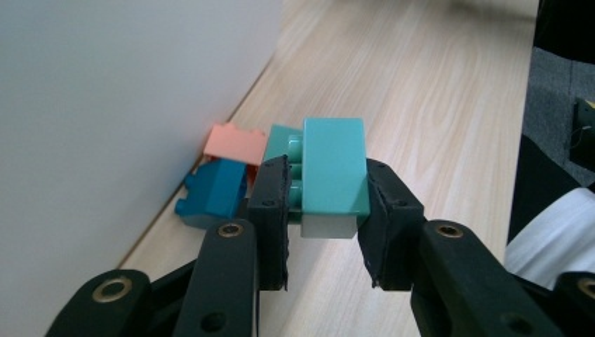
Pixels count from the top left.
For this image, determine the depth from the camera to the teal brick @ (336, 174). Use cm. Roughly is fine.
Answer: 9cm
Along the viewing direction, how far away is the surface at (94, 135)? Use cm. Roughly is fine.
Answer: 10cm
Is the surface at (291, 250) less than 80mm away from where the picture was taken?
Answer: no
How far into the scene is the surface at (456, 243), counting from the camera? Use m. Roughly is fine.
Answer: 0.07m
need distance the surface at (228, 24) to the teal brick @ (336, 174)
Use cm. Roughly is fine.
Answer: 10cm
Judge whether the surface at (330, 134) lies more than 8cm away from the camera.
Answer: yes
